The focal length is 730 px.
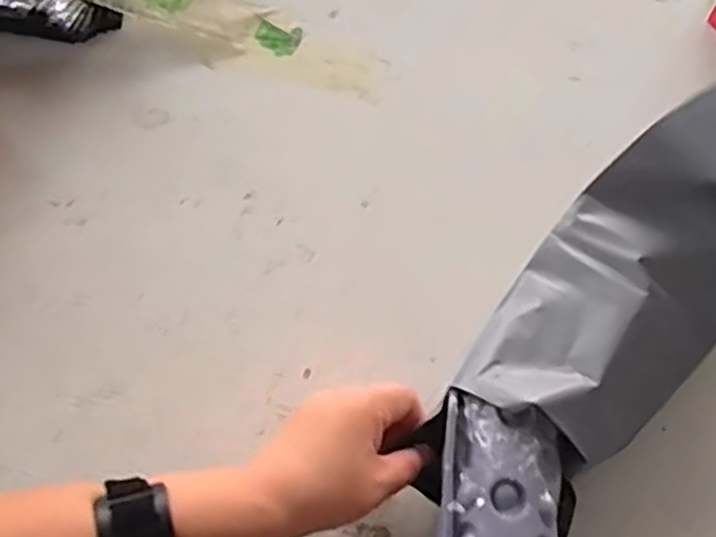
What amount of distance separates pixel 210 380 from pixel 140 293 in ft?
0.30

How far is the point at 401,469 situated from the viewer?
456 millimetres

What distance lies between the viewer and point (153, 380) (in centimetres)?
54.4

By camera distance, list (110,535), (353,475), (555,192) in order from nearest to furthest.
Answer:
(110,535), (353,475), (555,192)

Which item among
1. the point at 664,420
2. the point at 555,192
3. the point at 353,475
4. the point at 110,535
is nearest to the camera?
the point at 110,535

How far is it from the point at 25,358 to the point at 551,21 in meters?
0.50

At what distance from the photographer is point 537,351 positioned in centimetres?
46.9

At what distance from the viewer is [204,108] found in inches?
24.35

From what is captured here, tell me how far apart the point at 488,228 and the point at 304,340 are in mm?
166

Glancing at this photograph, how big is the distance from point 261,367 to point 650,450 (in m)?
0.29

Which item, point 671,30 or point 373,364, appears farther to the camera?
point 671,30

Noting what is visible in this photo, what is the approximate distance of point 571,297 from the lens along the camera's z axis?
485 mm

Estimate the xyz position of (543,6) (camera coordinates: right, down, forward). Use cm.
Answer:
(16.4, -23.0, 62.3)

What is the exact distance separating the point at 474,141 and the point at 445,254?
0.341 ft

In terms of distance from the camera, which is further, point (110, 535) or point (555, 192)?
point (555, 192)

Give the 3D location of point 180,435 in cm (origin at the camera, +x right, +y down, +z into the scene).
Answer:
(-12.3, 11.7, 52.5)

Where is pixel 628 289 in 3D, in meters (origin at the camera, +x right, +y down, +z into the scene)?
(0.185, 0.014, 0.481)

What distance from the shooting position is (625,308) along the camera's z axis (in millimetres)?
476

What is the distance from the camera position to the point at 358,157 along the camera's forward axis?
1.938ft

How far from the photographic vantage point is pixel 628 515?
49.2cm

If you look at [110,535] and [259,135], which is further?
[259,135]

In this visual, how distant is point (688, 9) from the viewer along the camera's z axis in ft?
2.00

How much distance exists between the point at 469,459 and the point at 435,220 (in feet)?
0.66
